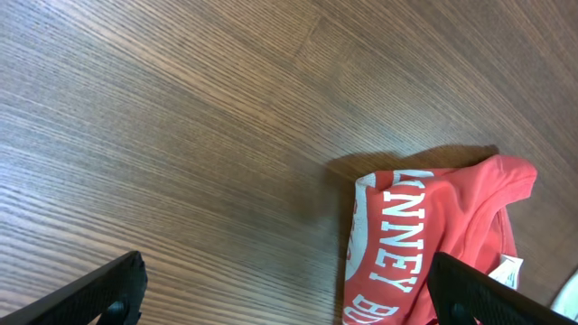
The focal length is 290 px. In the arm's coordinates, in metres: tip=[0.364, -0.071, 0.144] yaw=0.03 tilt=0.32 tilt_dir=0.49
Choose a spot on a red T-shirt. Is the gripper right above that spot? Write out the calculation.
Red T-shirt: pixel (428, 211)
Spot straight below the gripper: (233, 146)
Offset right in the picture ≈ 0.166 m
Offset up in the picture ≈ -0.061 m
Picture right, in the arm's axes = (cos(yaw), sin(yaw)) = (cos(0.03), sin(0.03)) = (1.000, 0.030)
Picture up, in the arm's axes = (-sin(yaw), cos(yaw)) = (-0.030, 1.000)
Move = offset right × picture right + offset up × picture up = 0.166 × (1.000, 0.030) + (-0.061) × (-0.030, 1.000) = (0.168, -0.056) m
Goal = tip + move = (0.364, -0.071) + (0.168, -0.056) = (0.532, -0.127) m
Length of the move = √(0.168² + (-0.056)²) = 0.177 m
Lined up (within 0.02 m)? 0.177 ≥ 0.02, so no
